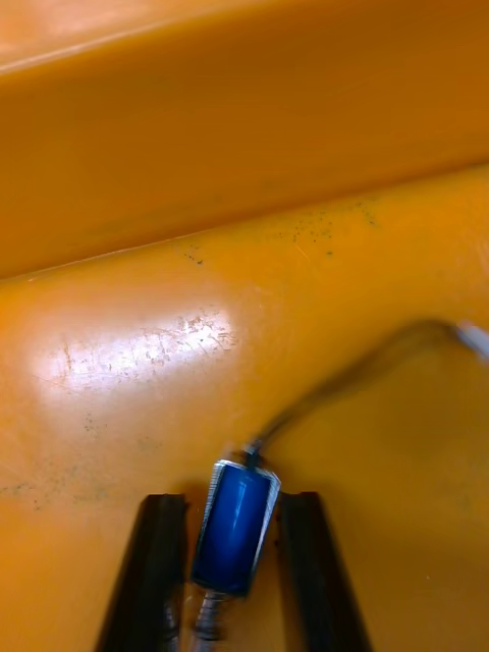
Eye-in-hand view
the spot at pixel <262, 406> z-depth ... 11 cm
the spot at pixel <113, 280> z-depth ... 12 cm
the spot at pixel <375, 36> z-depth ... 7 cm
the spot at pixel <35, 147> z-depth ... 7 cm
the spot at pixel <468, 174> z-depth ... 12 cm
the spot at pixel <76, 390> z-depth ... 12 cm
